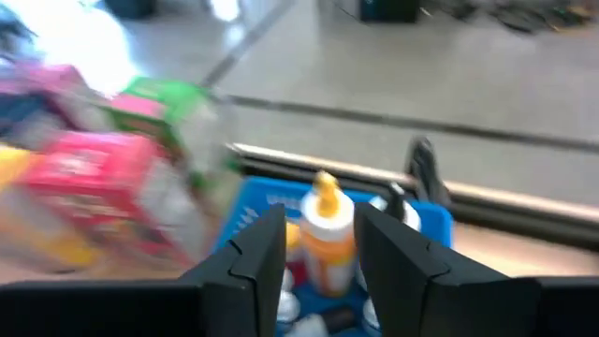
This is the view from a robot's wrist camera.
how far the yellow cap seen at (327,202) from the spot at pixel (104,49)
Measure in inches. approx. 126.2 in
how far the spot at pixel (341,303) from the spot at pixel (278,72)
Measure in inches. approx. 77.0 in
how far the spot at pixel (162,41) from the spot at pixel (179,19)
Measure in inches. approx. 18.3 in
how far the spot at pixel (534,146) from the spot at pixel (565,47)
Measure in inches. approx. 38.6 in
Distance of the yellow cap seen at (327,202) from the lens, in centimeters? approx. 16.6 cm
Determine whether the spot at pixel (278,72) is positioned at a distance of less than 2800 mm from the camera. yes
